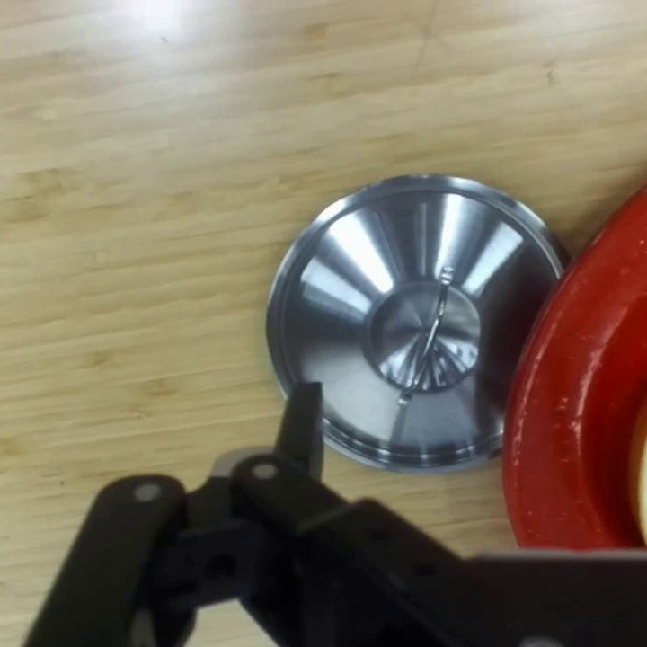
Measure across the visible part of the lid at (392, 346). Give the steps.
Physical span ≈ 12.1 cm
Edges: (354, 458), (451, 177)
Span in the image = √((451 - 354)² + (458 - 177)²) = 297 px
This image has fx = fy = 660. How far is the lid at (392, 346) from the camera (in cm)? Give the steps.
Distance from the camera = focal length · physical span / span in the image = 660 · 12.1 / 297 = 26.9 cm
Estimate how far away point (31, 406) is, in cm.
26.9
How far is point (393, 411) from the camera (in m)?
0.269
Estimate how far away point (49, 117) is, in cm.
22.8
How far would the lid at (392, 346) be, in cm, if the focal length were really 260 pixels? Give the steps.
Distance from the camera = focal length · physical span / span in the image = 260 · 12.1 / 297 = 10.6 cm
